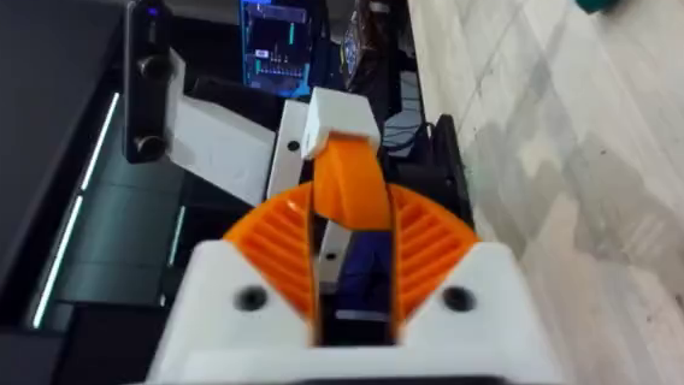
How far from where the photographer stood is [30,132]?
7.937ft

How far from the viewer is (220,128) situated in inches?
12.02

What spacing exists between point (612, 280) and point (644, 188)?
53 millimetres

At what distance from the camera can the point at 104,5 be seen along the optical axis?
3064mm

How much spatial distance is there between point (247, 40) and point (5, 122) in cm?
159.4

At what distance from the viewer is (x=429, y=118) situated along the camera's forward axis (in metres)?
0.57

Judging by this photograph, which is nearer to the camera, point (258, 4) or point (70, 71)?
point (258, 4)

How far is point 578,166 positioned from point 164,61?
0.28 meters

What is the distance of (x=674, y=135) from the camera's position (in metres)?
0.21

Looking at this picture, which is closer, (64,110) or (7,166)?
(7,166)

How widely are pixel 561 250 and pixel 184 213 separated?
13.253 ft

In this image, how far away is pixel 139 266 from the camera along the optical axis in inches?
147.48

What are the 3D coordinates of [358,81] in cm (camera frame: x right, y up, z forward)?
(3.7, 25.3, 99.4)

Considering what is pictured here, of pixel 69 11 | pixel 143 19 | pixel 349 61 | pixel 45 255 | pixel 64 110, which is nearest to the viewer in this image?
pixel 143 19

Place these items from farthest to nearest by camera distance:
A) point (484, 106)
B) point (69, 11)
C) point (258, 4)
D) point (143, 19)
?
point (69, 11)
point (258, 4)
point (484, 106)
point (143, 19)

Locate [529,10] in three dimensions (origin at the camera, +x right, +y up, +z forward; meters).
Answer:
(0.151, 0.147, 0.350)

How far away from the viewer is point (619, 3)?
252 millimetres

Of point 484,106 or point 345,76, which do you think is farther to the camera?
point 345,76

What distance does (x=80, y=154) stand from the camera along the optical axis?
260.8cm

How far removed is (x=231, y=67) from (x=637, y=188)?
334.3cm

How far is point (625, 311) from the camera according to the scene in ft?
0.75

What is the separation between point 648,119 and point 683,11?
0.05m

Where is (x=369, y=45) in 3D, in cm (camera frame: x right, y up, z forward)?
(5.0, 27.3, 80.8)
